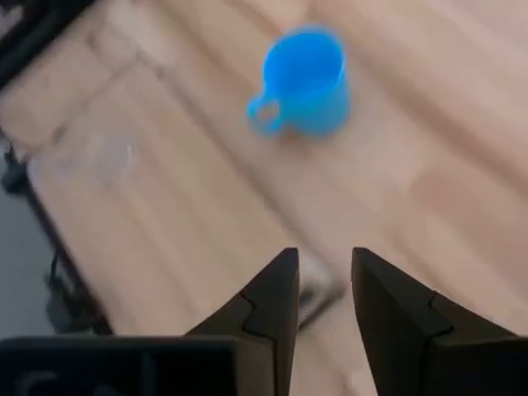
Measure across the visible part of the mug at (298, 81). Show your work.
True size ~ 8.8 cm
Endpoints: (263, 81), (347, 81)
Apparent size = 347 - 263 = 84 px
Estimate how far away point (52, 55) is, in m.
0.60
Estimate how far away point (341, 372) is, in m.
0.37
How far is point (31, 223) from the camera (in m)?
0.55
